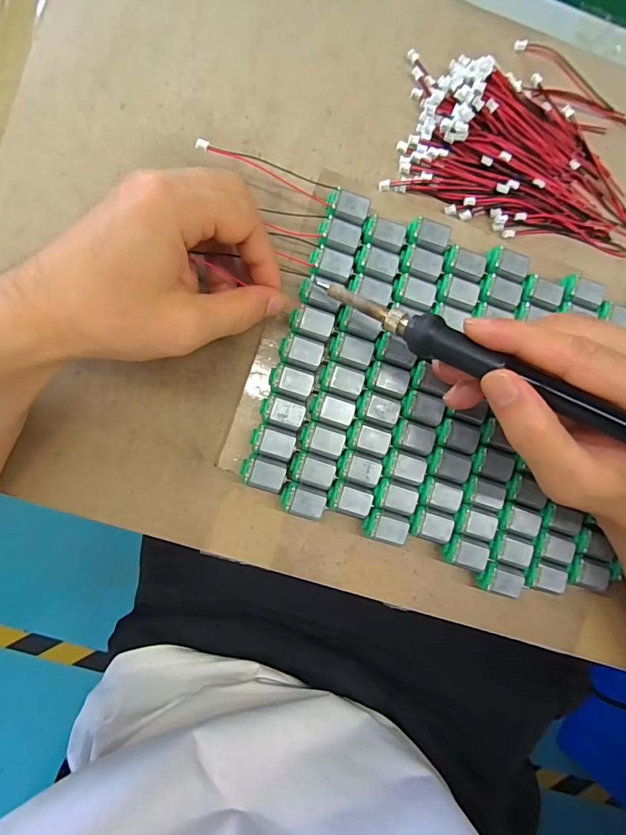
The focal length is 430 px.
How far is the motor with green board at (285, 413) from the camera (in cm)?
26.9
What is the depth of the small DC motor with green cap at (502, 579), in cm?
27.6
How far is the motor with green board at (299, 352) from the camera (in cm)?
27.1
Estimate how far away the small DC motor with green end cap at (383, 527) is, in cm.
27.2
